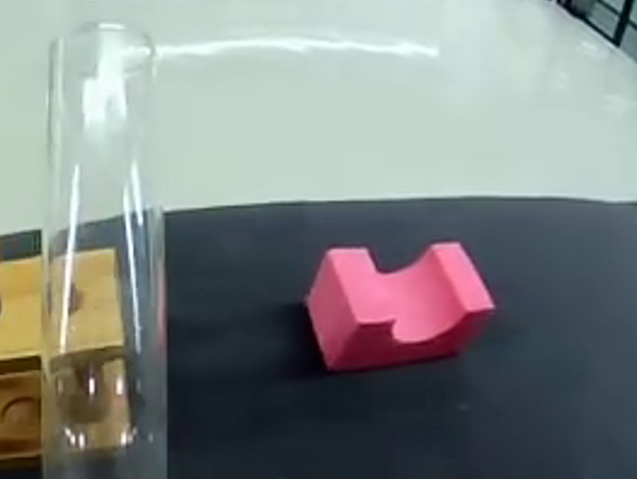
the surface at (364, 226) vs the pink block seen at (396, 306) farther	The surface at (364, 226).
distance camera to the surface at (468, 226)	0.340m.
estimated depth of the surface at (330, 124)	2.006m.
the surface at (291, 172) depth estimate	1.724m.
